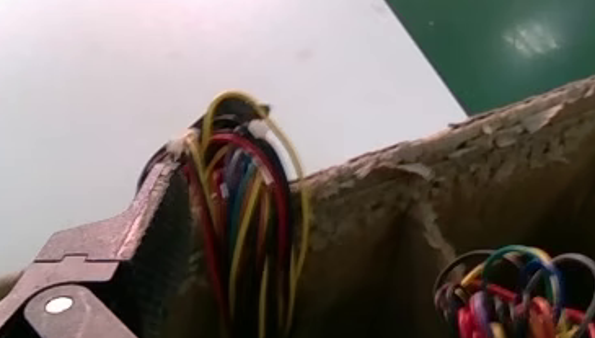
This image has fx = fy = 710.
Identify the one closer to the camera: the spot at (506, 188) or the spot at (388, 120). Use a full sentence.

When the spot at (506, 188) and the spot at (388, 120) are compared by distance to the camera, the closer is the spot at (506, 188).

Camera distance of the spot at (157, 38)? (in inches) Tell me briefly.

The camera depth at the spot at (157, 38) is 26.0 in.

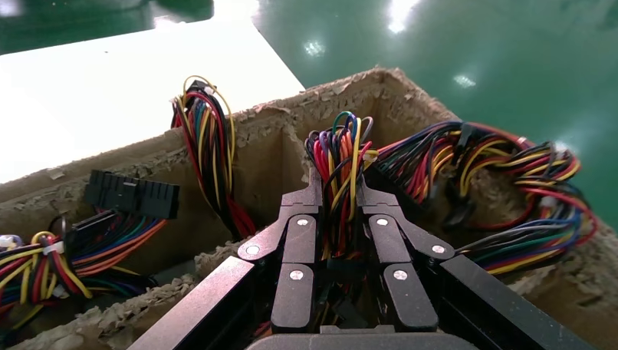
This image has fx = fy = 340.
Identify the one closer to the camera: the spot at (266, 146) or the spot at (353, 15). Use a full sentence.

When the spot at (266, 146) and the spot at (353, 15) are compared by distance to the camera, the closer is the spot at (266, 146).

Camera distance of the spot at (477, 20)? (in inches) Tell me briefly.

The camera depth at the spot at (477, 20) is 93.2 in.

